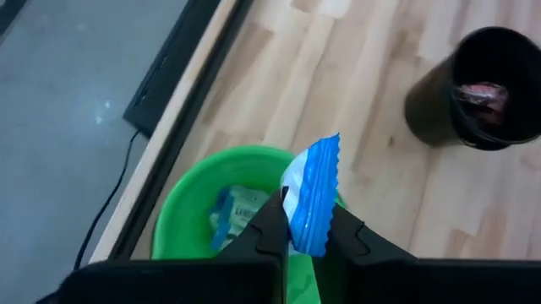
Can you see whether the blue-and-white candy seen at (310, 196) or the spot at (28, 88) is farther from the camera? Tell me briefly.
The farther one is the spot at (28, 88).

For the spot at (92, 165) and the spot at (483, 194), how much farther from the camera is the first (millimeters)? A rough figure will do. Tell me briefly.
697 millimetres more distance.

The spot at (60, 13) and the spot at (243, 137): which one is nearer to the camera? Tell me briefly.
The spot at (243, 137) sits closer.

distance camera the spot at (37, 252)
Answer in millimeters. A rough figure will do. Tell me briefly.
Maybe 1043 millimetres.

If I'm looking through this camera, how far away is the spot at (262, 62) (millimeters)? A rough figure will do. Tell me briefly.
I'd estimate 404 millimetres.

What is the direct line distance between the blue-and-white candy seen at (310, 196) and the spot at (60, 13) (millimeters)? A rough figure will do. Tell me briefly.
They're about 1608 millimetres apart.

Please estimate how far the spot at (483, 194) lies from the spot at (37, 252). Answer in millimeters. A rough figure will do. Tell me briefly.
Somewhere around 1416 millimetres.

